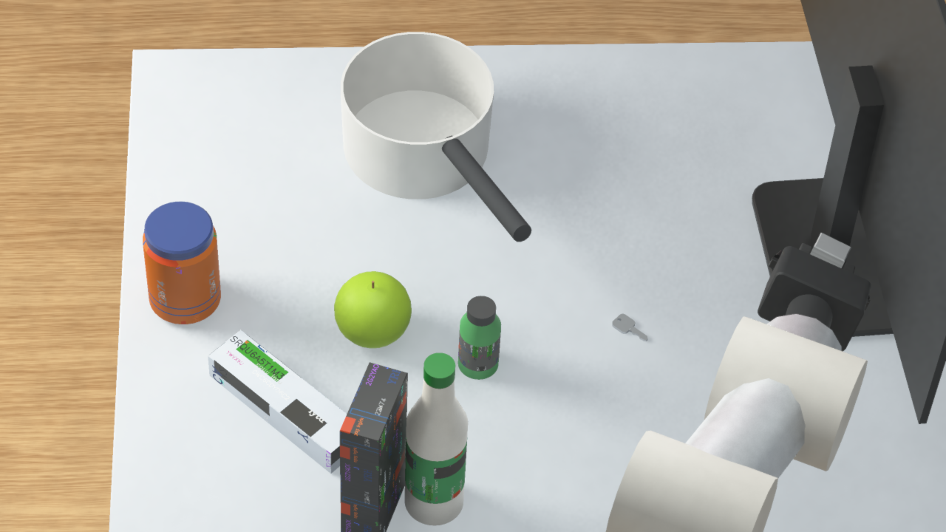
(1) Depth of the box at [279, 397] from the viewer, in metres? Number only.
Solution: 2.52
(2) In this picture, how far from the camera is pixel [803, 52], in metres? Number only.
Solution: 2.91
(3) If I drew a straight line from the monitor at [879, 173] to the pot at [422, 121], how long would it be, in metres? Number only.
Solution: 0.56
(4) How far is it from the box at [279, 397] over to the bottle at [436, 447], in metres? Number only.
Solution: 0.23
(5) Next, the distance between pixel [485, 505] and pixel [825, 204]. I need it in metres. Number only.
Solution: 0.50
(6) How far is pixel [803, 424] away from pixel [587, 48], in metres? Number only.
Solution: 0.96
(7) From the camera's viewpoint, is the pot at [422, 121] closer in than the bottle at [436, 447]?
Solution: No.
